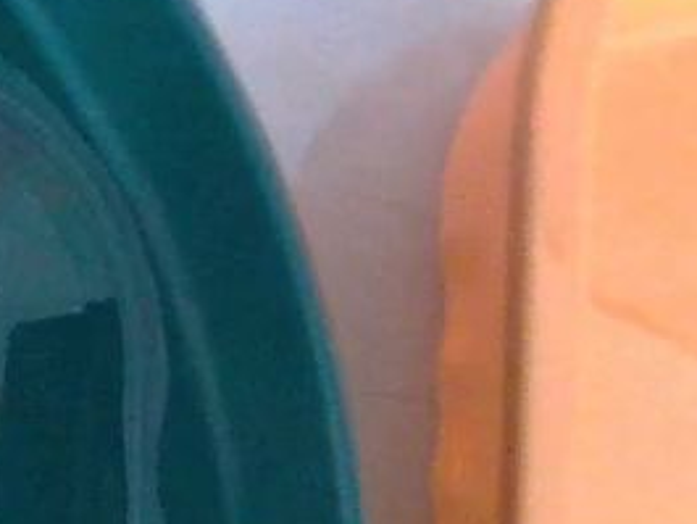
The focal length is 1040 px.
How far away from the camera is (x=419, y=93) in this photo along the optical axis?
5.93 inches

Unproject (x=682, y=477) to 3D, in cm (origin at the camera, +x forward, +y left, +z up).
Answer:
(16.1, -5.1, -3.3)

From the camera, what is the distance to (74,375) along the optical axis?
0.131m

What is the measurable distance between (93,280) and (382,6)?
57mm

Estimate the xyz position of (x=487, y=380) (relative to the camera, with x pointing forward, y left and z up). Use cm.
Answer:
(14.8, -2.0, -1.7)

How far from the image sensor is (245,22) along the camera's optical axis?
146 mm

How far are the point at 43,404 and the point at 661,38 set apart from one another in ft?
0.356

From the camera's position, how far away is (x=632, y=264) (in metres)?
0.162

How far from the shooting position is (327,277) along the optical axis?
147 mm

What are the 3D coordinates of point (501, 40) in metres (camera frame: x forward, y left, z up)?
(0.154, -0.022, 0.032)

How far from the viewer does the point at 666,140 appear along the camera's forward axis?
0.166 meters

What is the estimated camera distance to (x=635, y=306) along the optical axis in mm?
162

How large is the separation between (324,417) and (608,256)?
11.3cm

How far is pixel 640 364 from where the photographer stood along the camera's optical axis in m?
0.161

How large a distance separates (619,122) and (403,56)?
0.038 m

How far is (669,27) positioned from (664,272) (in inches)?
1.50

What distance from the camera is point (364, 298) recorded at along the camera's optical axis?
0.484 ft
